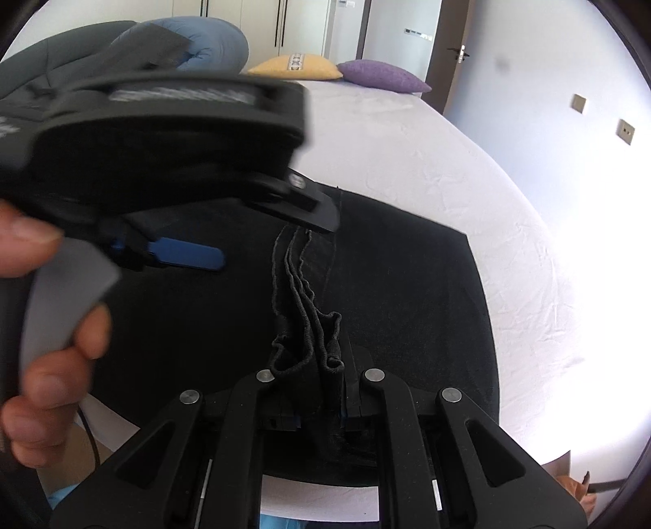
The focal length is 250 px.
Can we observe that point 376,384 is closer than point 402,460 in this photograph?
No

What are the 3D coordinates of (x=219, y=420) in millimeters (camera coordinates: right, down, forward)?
(-33, 42, 66)

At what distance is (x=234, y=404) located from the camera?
0.067 meters

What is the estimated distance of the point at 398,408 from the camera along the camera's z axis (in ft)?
0.219

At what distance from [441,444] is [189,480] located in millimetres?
74

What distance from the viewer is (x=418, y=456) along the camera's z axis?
0.163ft

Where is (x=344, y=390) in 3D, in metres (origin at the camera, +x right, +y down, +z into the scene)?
(0.006, 0.035, 0.080)

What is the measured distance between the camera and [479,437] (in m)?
0.056

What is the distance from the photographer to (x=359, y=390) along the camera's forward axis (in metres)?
0.080

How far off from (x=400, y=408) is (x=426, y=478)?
25 mm

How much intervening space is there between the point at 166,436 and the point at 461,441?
3.31 inches

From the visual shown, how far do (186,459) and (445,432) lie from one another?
7.4 cm

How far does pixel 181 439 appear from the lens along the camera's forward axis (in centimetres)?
5.2

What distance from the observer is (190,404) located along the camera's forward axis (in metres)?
0.065

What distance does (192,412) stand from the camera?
0.204 ft

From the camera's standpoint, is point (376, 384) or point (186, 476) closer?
point (186, 476)
